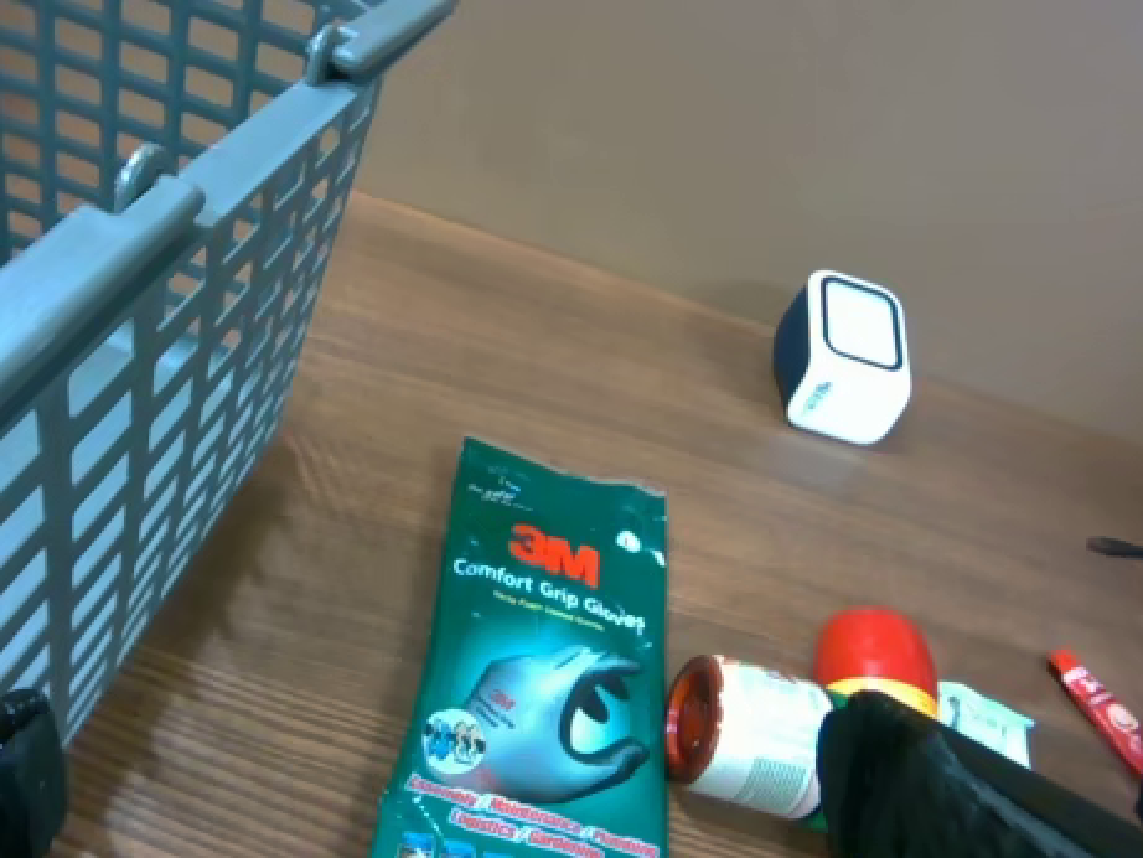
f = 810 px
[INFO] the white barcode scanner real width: 10.6 cm
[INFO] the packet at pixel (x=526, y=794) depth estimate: 35.8 cm
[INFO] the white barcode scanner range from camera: 62.5 cm
